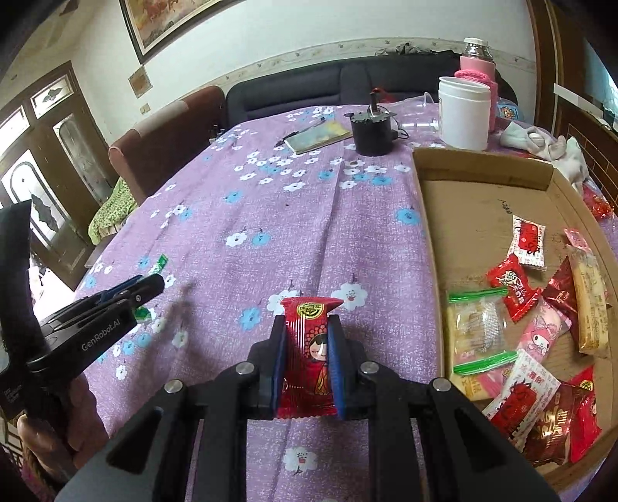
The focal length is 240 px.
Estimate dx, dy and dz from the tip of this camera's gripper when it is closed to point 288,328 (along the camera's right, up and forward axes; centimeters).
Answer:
(-1.0, 0.2, -1.5)

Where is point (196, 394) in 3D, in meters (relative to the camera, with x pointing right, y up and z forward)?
(-0.038, -0.047, 0.067)

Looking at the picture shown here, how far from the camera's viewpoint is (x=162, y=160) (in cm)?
113.9

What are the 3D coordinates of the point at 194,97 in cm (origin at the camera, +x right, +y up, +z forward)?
(-78.9, 113.1, 123.4)

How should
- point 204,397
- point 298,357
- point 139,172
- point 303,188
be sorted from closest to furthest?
point 204,397 < point 298,357 < point 303,188 < point 139,172

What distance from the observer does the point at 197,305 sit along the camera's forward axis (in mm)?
204

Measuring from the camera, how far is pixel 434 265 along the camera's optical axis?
5.06 inches

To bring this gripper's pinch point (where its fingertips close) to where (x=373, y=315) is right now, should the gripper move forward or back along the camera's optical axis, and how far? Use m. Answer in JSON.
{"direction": "forward", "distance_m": 0.029}

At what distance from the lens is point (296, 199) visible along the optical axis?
26.9cm

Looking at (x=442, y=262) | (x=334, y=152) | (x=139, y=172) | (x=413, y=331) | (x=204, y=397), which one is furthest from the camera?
(x=139, y=172)

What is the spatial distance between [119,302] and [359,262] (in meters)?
0.179

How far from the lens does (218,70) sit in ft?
4.322

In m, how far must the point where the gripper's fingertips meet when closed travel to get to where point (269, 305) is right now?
0.065

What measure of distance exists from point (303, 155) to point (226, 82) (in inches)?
67.41

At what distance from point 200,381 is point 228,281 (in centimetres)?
9.6

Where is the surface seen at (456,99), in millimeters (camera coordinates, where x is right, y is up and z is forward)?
(206, 221, 222)

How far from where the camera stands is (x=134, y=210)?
145.4cm

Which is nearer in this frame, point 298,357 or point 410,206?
point 298,357

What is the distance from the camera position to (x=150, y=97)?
1.561 m

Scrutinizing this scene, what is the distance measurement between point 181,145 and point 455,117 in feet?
4.923

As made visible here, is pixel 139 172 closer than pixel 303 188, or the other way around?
pixel 303 188

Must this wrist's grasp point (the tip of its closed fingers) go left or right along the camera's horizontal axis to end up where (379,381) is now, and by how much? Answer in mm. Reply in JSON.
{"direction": "right", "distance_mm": 24}

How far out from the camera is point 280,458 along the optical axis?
10.7 cm

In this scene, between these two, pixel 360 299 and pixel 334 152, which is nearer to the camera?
pixel 360 299

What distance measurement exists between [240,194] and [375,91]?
0.918 m

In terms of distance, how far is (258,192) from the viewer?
0.302 m

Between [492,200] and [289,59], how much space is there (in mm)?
1660
